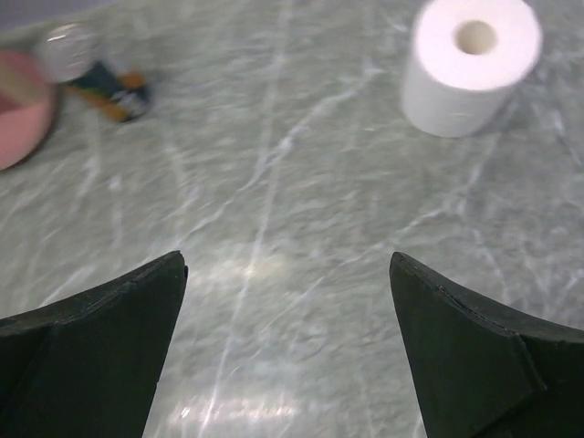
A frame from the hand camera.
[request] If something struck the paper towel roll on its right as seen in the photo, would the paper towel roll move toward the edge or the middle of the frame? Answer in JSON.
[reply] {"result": "the middle"}
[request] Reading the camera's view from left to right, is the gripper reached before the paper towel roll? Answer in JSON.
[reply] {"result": "yes"}
